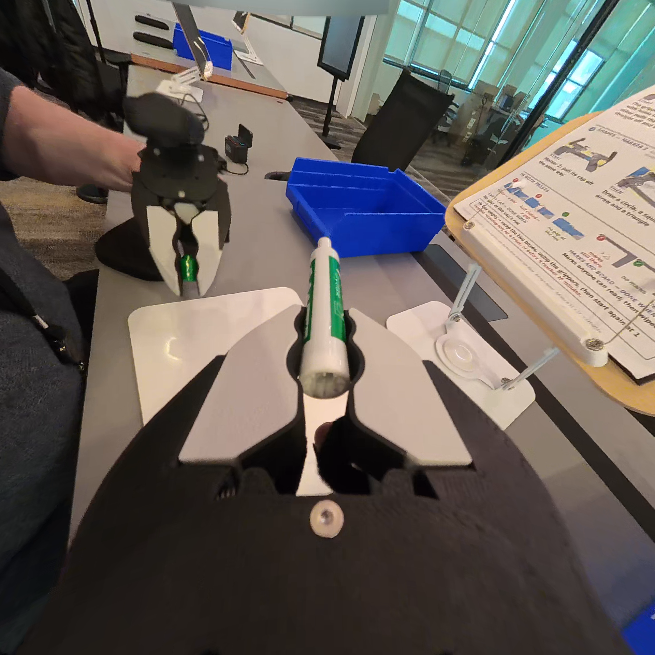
Check whether the distance from the camera to pixel (570,476) exceeds 220 mm. Answer yes or no.
=> yes
Less than 170 mm from the camera: is that where pixel (651,344) is? Answer yes or no.
=> no
Which lies at a shorter distance from the camera: pixel (438,330) or pixel (367,399)?
=> pixel (367,399)
What's the camera's distance to pixel (391,170) (millimetres)?
=> approx. 1266 mm
